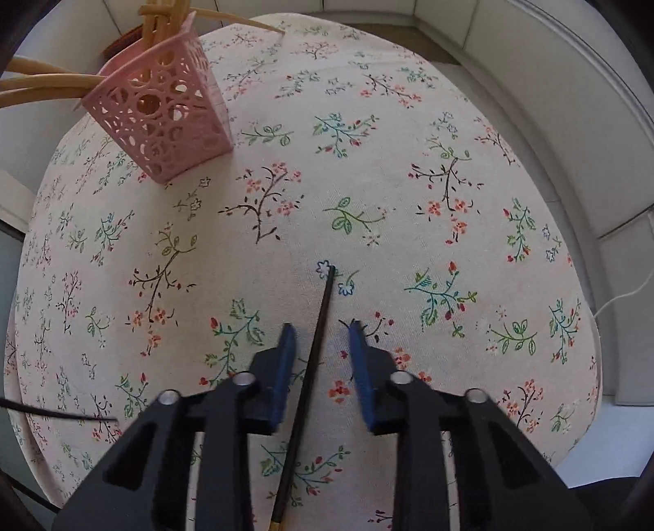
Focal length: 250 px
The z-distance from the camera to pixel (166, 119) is 11.0cm.
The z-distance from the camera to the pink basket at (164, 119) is 10.9cm.
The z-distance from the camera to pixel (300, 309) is 12.9cm.
